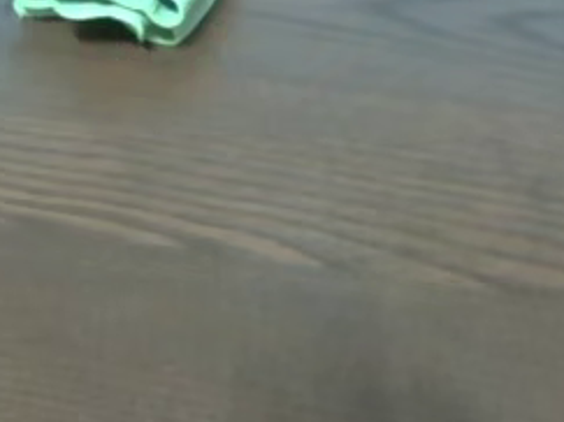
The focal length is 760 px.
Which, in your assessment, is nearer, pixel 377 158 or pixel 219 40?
pixel 377 158

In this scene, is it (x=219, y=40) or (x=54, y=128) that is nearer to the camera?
(x=54, y=128)

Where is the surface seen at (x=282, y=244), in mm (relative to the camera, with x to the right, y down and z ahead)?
(0, 15, 333)

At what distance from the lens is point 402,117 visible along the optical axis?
1.349 feet

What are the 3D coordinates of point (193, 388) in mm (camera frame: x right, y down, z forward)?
(-32, 65, 274)

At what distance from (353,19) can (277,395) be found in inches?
11.77

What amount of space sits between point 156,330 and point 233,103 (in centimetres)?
16.4

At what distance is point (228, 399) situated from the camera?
27.0 centimetres

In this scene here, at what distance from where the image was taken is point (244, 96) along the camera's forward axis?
0.423 meters

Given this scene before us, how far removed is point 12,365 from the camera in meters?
0.281

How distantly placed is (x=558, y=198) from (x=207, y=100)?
0.191 metres

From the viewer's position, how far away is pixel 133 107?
0.412 meters

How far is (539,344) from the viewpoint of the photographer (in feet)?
0.960

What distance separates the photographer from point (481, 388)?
0.276m

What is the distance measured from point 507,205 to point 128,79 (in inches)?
8.62

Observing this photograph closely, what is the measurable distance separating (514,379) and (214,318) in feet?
0.388

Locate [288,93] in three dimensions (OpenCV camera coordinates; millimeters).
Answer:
(4, -65, 426)

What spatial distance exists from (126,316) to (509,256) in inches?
6.57

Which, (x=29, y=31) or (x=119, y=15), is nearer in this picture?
(x=119, y=15)

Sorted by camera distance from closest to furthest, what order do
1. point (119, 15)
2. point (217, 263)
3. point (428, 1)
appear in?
point (217, 263) → point (119, 15) → point (428, 1)

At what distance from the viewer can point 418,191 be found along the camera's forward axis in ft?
1.194

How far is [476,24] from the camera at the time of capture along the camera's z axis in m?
0.496

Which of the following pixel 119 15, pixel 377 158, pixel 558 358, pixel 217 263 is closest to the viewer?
pixel 558 358
